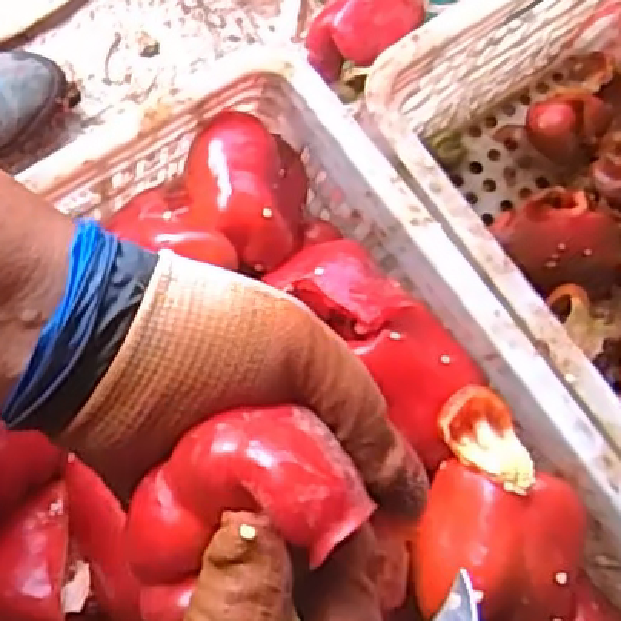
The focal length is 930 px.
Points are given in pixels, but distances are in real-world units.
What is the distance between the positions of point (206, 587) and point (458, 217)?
295 mm

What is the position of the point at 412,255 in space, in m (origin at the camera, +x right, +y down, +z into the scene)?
(0.054, -0.032, 0.527)

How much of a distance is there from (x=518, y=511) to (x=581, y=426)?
56 mm

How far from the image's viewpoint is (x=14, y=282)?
28.1 cm

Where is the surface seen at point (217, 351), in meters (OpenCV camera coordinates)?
(-0.030, 0.012, 0.294)

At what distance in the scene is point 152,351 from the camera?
29.0 cm

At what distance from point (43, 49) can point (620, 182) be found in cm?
50.8

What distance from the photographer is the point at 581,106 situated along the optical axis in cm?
80.1

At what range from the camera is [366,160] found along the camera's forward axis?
0.521 m

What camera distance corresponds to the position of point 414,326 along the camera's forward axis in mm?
507

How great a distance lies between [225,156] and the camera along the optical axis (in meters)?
0.505

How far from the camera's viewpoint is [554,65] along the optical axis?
33.53 inches

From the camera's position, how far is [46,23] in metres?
0.792

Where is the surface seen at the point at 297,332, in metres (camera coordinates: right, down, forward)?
(-0.005, 0.006, 0.303)

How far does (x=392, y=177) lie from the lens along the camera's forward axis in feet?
1.705

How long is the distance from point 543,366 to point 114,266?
0.284 metres
